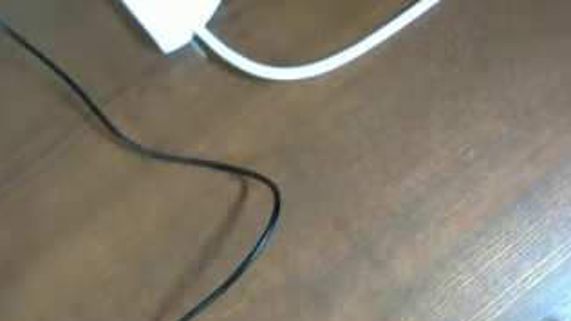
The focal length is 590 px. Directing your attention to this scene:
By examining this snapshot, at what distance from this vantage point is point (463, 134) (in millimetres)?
437

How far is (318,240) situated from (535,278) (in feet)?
0.461

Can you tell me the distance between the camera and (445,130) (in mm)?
438

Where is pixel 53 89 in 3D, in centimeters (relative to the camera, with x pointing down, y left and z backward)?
(-6.0, 19.3, -47.0)

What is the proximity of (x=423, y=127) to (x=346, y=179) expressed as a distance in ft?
0.217

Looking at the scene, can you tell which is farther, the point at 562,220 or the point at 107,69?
the point at 107,69

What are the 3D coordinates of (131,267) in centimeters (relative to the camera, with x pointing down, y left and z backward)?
(8.0, 11.5, -42.2)

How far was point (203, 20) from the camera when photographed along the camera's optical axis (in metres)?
0.465

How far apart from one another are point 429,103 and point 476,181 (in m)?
0.065

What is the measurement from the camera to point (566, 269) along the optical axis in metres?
0.405

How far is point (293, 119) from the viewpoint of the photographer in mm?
448

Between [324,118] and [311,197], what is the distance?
0.200ft

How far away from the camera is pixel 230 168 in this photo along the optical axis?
438 millimetres

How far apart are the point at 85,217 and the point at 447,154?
0.882 feet

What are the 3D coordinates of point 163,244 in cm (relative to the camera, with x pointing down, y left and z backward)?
(6.2, 9.1, -42.6)

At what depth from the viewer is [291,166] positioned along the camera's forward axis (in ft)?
1.437

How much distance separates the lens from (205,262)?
42.0 cm

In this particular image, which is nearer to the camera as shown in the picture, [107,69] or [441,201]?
[441,201]

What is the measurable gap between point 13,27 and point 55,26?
0.131ft

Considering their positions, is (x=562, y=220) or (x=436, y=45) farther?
(x=436, y=45)

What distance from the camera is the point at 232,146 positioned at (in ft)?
1.460
